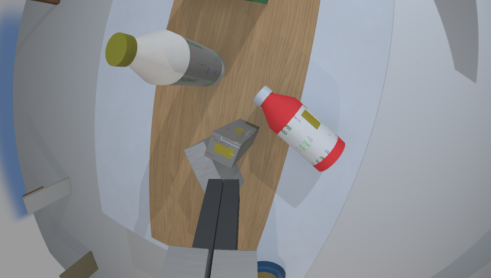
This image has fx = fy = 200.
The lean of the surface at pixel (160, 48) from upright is 25°.
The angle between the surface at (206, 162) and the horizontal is 0°.
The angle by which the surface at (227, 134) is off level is 90°.
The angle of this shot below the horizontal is 71°.
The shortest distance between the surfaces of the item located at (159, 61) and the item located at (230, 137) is 2.8 in.
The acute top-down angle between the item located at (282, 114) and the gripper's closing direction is 39°.
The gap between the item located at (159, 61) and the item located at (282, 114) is 2.7 in.
